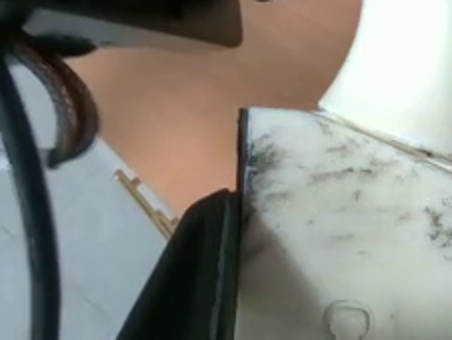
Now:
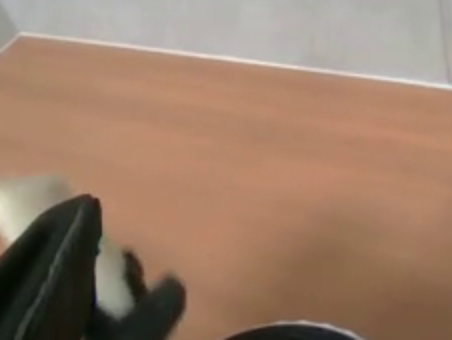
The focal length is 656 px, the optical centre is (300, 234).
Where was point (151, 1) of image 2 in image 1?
out of view
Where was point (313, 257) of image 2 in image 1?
out of view
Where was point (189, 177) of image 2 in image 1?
out of view
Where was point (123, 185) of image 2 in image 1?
out of view
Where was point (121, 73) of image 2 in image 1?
out of view
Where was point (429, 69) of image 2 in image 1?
out of view
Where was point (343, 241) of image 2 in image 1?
out of view
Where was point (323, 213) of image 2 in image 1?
out of view
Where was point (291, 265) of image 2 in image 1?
out of view
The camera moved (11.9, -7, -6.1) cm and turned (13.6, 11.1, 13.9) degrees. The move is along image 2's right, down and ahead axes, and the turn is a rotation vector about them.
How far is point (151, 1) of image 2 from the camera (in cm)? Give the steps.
Match in image 1: out of view, so can't triangulate
Depth by eye: about 92.4 cm
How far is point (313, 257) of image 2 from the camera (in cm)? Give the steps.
Match in image 1: out of view, so can't triangulate
Depth by eye: about 64.9 cm
